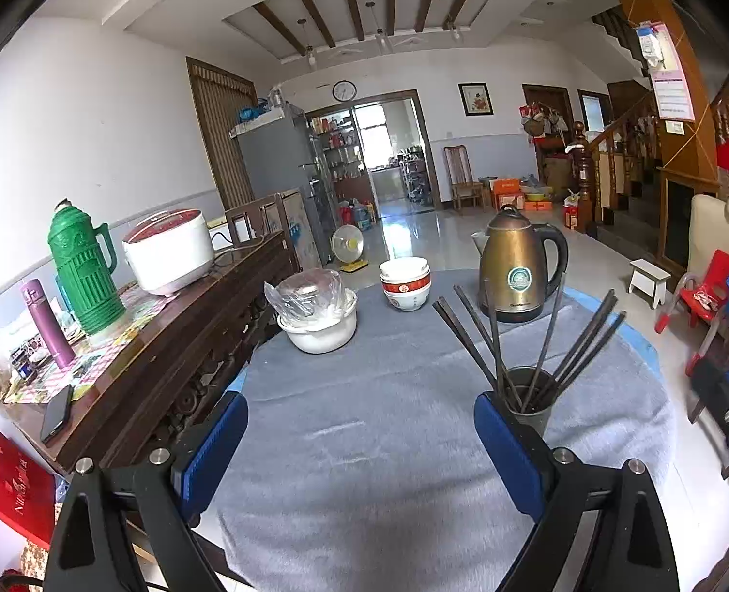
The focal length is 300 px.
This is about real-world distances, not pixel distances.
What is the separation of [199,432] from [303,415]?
16.97 inches

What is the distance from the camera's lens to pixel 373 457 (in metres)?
0.372

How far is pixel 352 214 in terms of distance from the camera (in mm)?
4238

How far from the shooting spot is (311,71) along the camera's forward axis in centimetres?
361.3

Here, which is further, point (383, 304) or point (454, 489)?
point (383, 304)

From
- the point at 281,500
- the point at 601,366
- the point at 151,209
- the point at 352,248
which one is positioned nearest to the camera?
the point at 281,500

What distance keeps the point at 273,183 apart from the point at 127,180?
1.670 metres

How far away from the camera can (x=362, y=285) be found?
8.193ft

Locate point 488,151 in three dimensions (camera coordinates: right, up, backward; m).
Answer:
(1.982, 2.331, -4.062)

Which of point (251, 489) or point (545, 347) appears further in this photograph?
point (251, 489)

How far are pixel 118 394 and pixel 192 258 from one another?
388 mm

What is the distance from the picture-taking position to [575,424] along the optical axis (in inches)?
12.47

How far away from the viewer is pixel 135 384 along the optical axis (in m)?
0.357

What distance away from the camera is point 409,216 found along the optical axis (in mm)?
4534

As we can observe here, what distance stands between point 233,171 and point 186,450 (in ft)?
10.106

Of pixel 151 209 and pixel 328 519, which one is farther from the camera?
pixel 151 209

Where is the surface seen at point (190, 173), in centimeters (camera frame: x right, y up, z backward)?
(-138.0, 100.7, -194.6)

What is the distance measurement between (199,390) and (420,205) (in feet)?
15.743

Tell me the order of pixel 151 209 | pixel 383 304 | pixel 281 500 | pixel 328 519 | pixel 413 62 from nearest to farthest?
1. pixel 328 519
2. pixel 281 500
3. pixel 383 304
4. pixel 151 209
5. pixel 413 62

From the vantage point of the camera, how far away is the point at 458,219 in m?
3.927

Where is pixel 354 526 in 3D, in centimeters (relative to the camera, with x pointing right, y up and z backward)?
(-1.0, -27.4, -27.5)

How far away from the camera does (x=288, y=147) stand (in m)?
2.647

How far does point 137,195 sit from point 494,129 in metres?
4.756
